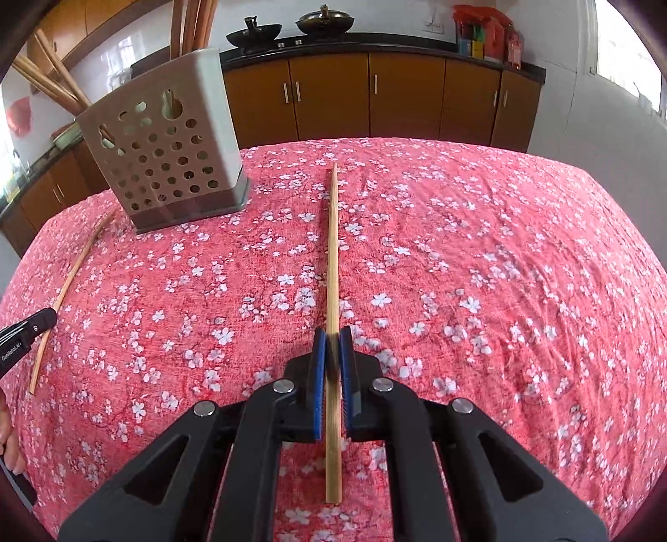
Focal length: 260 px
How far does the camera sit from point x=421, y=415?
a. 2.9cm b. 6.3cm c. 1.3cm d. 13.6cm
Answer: b.
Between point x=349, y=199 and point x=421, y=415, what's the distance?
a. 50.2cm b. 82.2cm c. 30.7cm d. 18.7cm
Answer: d.
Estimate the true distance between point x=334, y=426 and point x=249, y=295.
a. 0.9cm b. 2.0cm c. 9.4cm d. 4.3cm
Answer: c.
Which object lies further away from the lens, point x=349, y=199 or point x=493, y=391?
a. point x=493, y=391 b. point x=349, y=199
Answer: b.
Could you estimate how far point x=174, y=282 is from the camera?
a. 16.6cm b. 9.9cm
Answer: a.
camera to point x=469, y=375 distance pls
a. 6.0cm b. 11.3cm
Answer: b.
